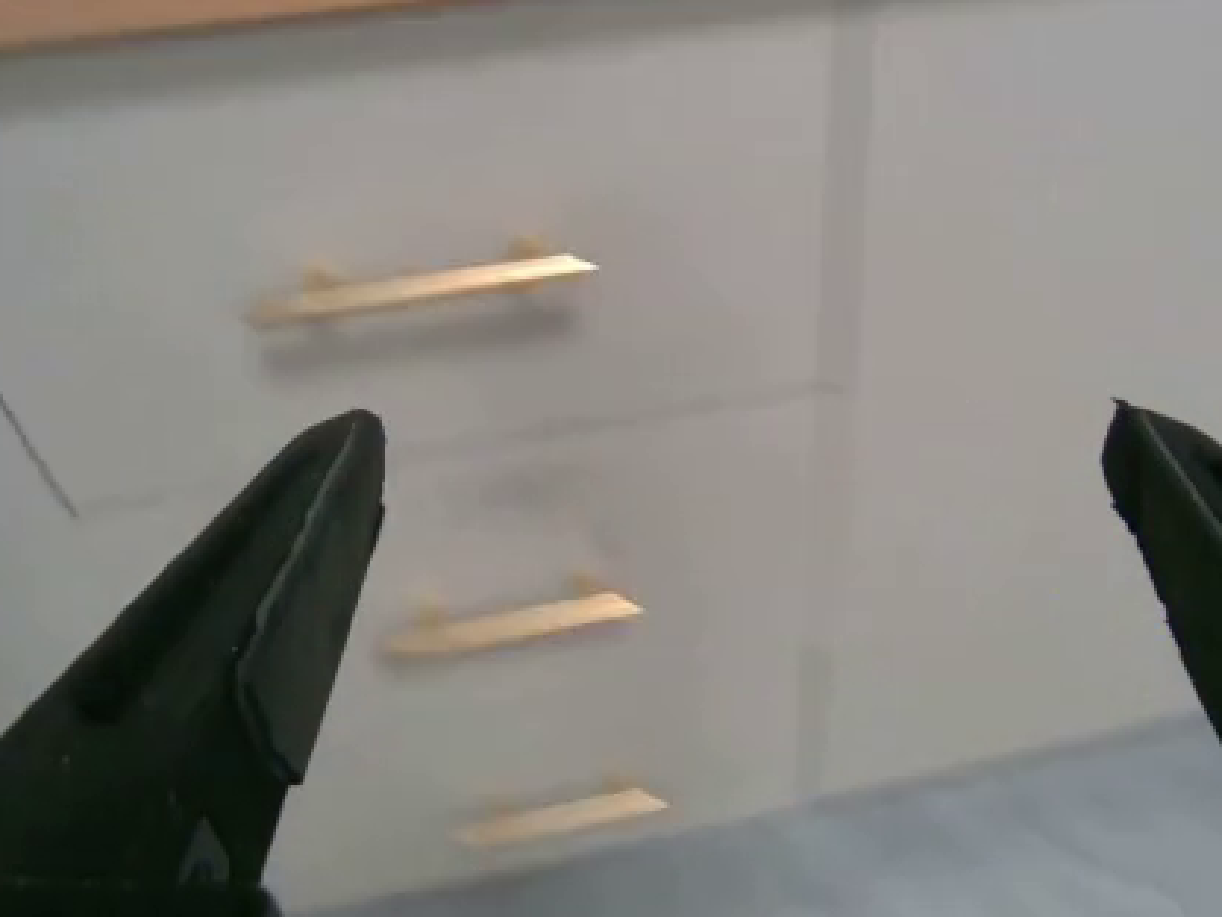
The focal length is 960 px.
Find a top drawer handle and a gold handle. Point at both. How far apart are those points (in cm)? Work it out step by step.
Top drawer handle: pixel (336, 298), depth ≈ 42.0 cm
Gold handle: pixel (439, 636), depth ≈ 55.5 cm
Offset across the image ≈ 17.4 cm
Depth offset = 55.5 − 42.0 = 13.5 cm
Straight-line distance = √(offset across the image² + depth offset²) = √(17.4² + 13.5²) = 22.0 cm
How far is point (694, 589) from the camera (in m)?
0.58
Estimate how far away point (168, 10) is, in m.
0.34
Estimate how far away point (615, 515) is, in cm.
53.0
